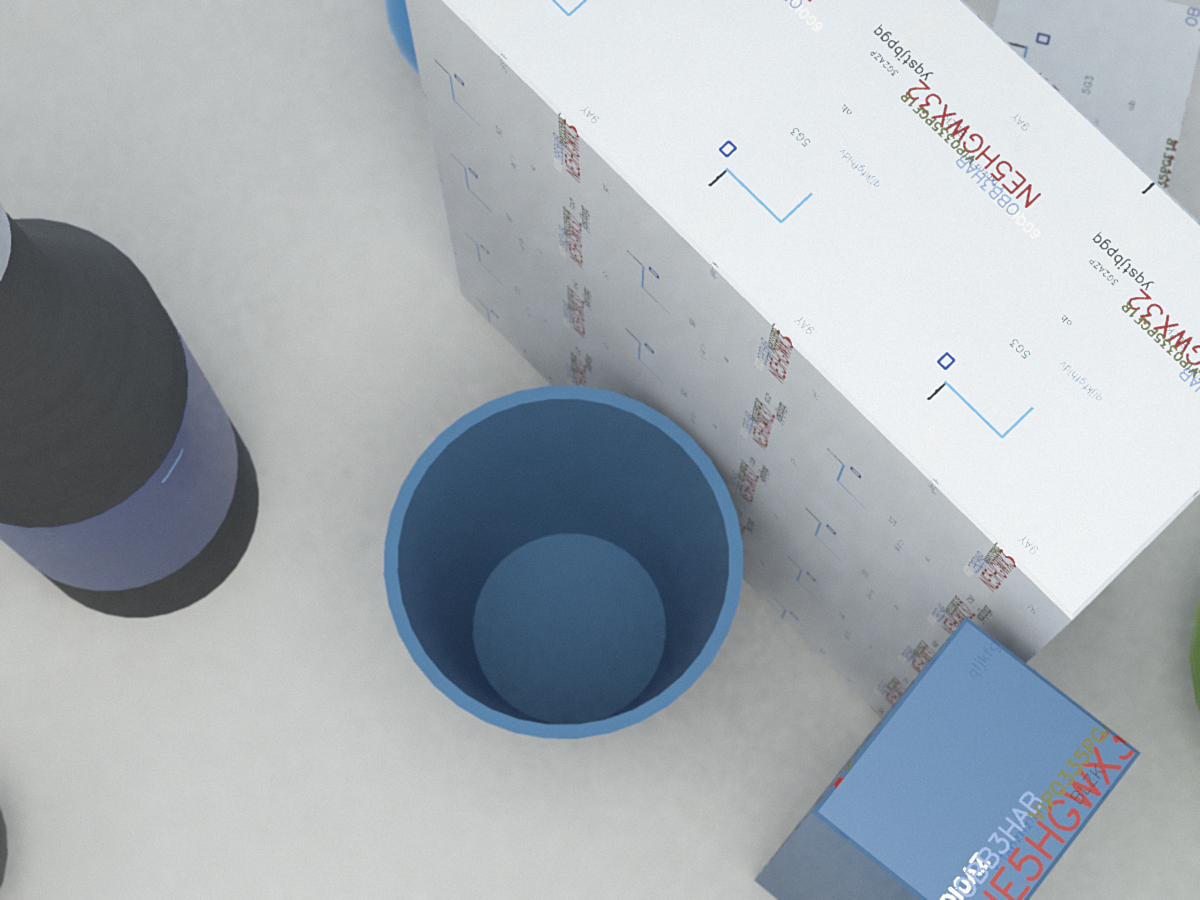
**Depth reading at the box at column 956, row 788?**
45.5 cm

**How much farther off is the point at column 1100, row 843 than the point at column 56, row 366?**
14.9 cm

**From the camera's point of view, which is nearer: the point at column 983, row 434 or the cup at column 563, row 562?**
the point at column 983, row 434

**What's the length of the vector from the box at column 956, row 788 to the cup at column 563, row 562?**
20.9 cm

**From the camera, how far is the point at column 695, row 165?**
45.1 cm

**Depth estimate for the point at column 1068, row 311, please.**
44.5 cm

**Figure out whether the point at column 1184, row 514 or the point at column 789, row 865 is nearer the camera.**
the point at column 789, row 865

